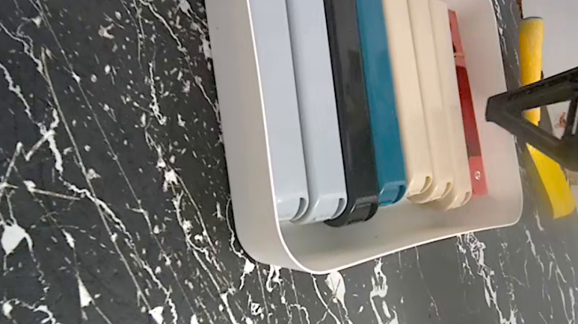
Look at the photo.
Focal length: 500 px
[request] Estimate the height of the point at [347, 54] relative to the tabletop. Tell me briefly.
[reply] Its height is 0.039 meters.
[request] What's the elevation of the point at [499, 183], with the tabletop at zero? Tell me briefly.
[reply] Its height is 0.030 meters.
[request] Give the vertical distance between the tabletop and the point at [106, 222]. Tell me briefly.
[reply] It's 0.000 meters up.
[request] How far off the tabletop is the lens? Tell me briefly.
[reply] It's 0.211 meters up.
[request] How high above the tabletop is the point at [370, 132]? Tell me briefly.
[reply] It's 0.038 meters up.
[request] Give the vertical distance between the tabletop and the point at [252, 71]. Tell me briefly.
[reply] It's 0.040 meters up.
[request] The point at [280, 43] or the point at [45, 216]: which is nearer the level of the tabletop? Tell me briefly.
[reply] It's the point at [45, 216].
